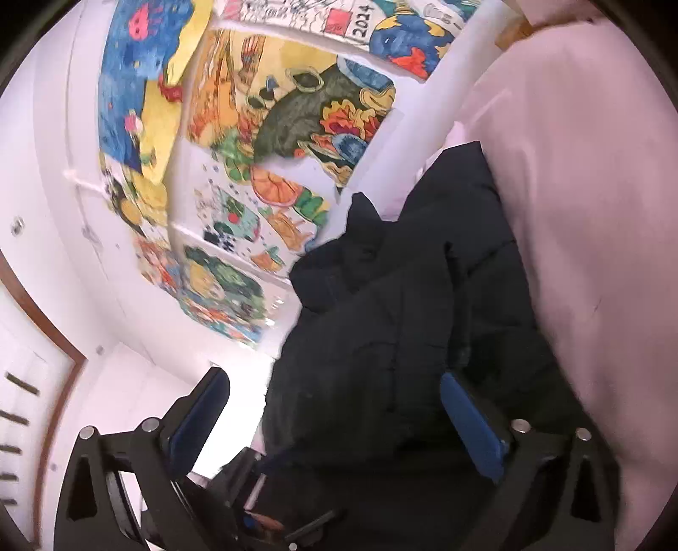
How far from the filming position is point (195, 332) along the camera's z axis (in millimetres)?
1116

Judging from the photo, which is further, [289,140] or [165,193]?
[165,193]

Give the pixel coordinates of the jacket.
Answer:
(403, 322)

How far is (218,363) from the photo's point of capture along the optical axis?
4.519ft

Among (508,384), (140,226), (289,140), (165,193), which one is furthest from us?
(140,226)

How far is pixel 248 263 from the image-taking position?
0.65 meters

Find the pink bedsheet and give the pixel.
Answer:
[593,212]

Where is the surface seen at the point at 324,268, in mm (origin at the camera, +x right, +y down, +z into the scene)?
(-19, -45, 436)

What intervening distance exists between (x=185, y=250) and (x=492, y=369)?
78.4 centimetres

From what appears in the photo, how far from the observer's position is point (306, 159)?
1.378 ft

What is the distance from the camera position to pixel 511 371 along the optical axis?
0.11 metres

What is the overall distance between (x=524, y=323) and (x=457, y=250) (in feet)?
0.22

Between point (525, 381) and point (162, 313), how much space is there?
134.1 cm

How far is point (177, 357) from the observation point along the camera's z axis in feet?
5.12

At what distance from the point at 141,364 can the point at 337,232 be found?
2454mm

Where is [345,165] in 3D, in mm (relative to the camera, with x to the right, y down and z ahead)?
(17, -227, 418)

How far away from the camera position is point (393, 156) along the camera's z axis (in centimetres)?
38.6

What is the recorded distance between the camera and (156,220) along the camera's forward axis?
0.56 meters

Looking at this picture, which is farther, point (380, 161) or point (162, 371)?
point (162, 371)
